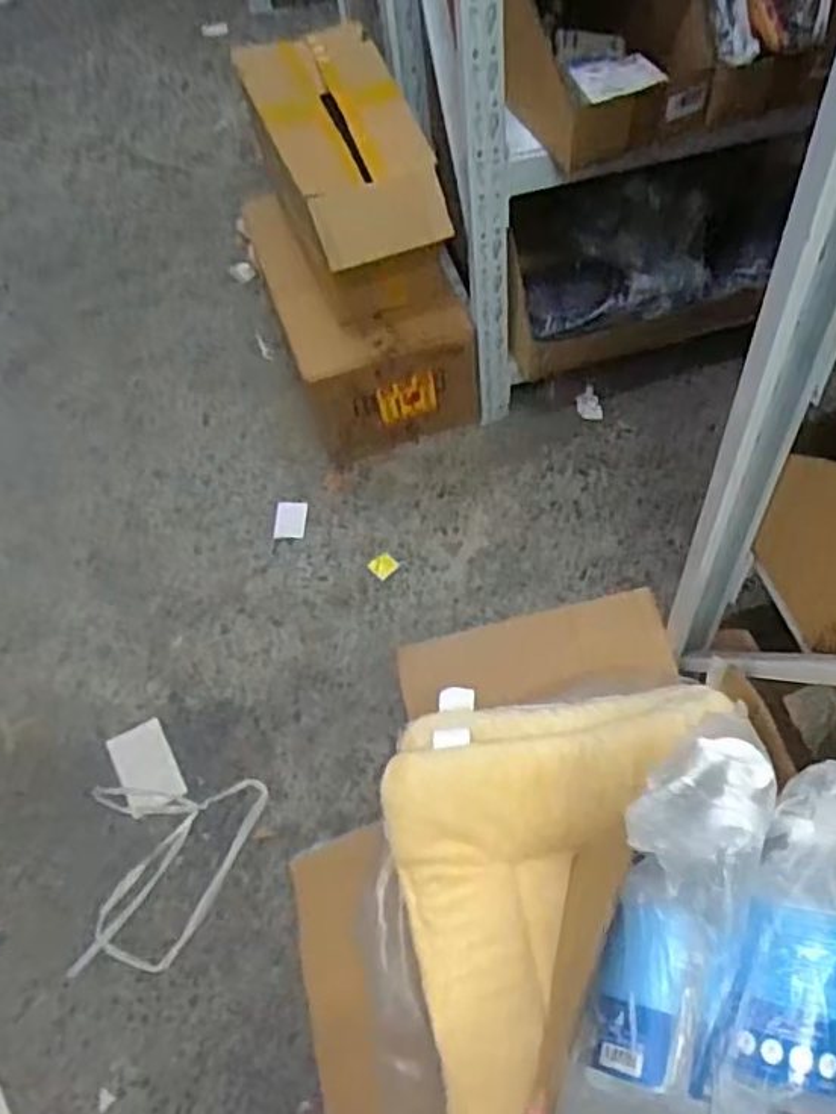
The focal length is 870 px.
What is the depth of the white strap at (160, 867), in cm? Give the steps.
Edge pixels: (94, 797), (269, 797)
Physical span ≈ 23.2 cm
Apparent span = 269 - 94 = 175 px
Depth = focal length · physical span / apparent span = 870 · 23.2 / 175 = 115.3 cm
